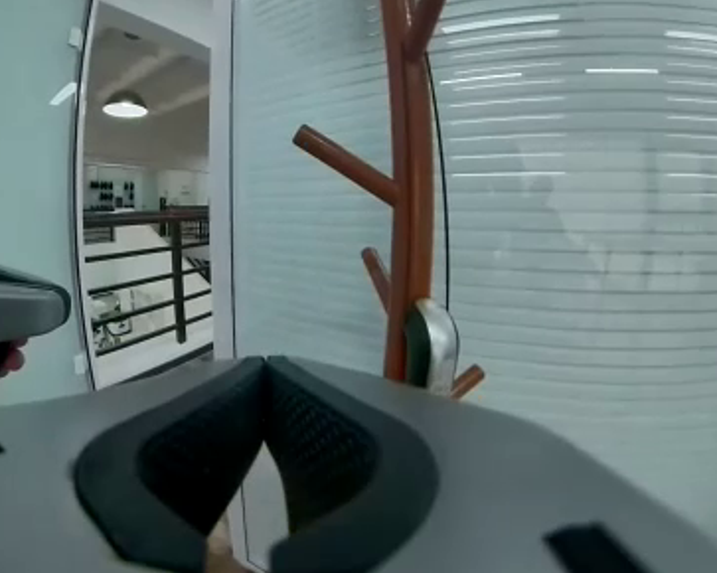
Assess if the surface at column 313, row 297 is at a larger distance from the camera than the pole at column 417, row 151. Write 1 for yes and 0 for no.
1
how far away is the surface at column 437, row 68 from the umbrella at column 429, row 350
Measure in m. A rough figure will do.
Around 0.32 metres
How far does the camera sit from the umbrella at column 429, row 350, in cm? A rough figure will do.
Around 21 centimetres
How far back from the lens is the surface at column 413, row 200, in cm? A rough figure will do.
Around 22 centimetres
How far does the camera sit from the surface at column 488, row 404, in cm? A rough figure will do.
Around 39 centimetres
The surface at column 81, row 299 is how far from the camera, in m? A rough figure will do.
Around 0.86 metres
